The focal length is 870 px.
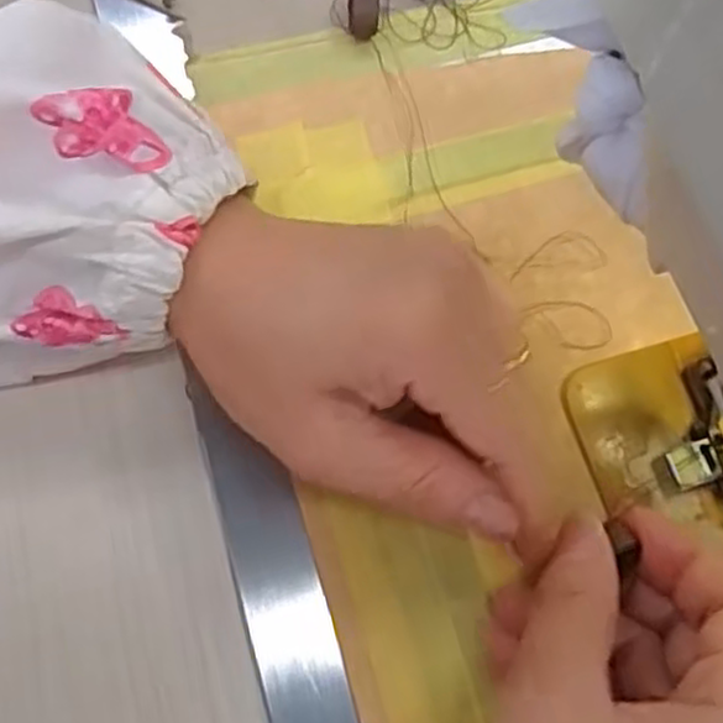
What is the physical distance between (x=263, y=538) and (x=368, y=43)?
6.73 inches

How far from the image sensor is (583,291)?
28.4 cm

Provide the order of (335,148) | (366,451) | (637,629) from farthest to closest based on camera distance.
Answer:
(335,148) → (637,629) → (366,451)

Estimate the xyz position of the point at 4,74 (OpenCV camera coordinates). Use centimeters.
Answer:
(-8.6, -6.9, 19.8)

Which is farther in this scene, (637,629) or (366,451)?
(637,629)

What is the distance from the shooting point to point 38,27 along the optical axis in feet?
0.679

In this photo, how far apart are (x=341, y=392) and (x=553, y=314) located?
94 mm

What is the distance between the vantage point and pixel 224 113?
0.288m

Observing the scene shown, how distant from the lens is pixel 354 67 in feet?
0.977

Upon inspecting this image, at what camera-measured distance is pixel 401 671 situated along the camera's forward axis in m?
0.251

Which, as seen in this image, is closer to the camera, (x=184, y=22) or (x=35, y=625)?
(x=35, y=625)

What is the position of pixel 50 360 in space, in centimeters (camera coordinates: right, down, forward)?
(-8.9, -0.2, 25.0)

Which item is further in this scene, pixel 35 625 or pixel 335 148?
pixel 335 148

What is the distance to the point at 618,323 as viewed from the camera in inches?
11.12

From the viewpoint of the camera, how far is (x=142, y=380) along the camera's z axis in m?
0.267

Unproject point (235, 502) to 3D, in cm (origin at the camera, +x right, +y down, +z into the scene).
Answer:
(-3.7, 3.9, 26.5)

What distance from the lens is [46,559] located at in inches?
9.88

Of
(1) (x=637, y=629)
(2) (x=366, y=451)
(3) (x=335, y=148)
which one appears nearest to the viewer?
(2) (x=366, y=451)

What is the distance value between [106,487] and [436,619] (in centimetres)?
9.9

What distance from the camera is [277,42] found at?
0.296 m

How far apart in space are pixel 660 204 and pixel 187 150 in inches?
4.85

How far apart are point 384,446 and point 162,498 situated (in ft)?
0.250

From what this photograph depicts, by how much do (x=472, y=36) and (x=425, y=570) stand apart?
184mm
